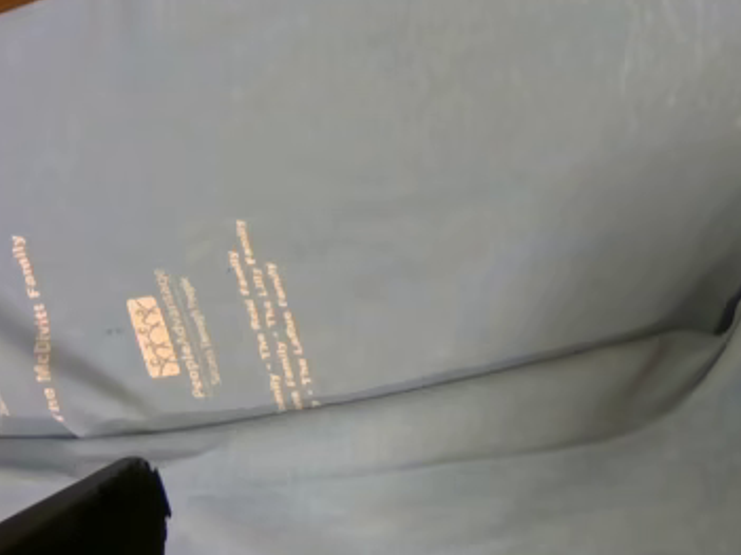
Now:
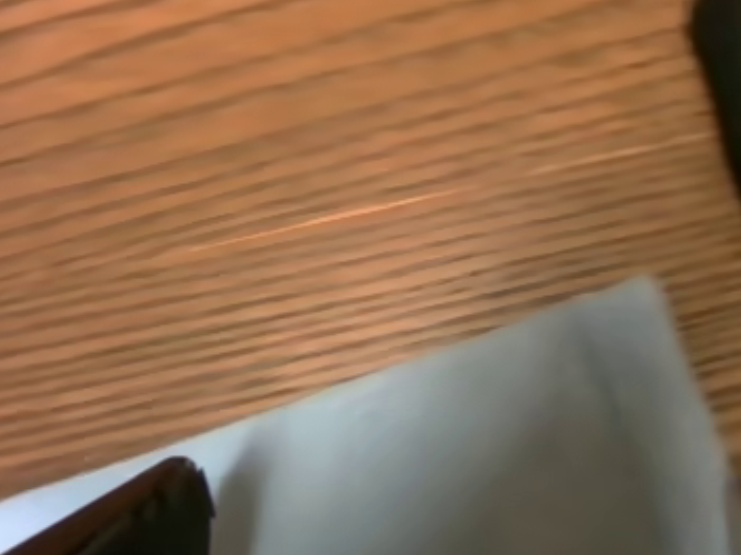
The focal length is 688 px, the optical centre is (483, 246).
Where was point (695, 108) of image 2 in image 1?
out of view
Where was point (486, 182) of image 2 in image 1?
out of view
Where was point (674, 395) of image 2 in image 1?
out of view
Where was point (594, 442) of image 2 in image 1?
out of view
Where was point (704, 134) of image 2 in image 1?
out of view
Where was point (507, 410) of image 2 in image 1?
out of view
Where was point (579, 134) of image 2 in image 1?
out of view
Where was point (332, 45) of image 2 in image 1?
out of view
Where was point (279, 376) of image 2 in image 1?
out of view
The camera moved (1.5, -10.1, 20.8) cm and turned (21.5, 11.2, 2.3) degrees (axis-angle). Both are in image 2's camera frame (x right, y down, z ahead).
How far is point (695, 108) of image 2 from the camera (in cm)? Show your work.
Same point in image 1: out of view, so can't triangulate
Estimated depth ≈ 13.8 cm
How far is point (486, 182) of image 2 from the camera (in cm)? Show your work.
Same point in image 1: out of view, so can't triangulate
Estimated depth ≈ 13.5 cm
